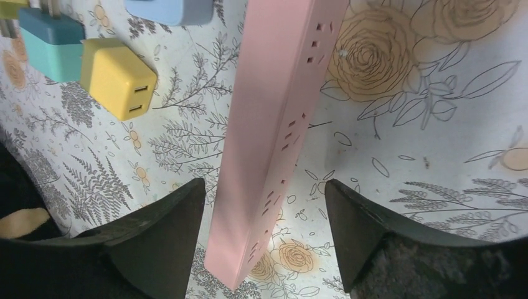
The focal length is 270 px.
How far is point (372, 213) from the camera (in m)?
0.093
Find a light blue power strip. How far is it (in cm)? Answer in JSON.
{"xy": [173, 12], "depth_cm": 13.5}
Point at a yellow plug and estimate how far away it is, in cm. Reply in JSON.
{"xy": [117, 78], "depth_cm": 17.5}
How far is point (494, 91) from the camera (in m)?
0.109
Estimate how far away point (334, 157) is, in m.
0.152
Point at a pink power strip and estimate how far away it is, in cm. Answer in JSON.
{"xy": [290, 26], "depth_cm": 9.9}
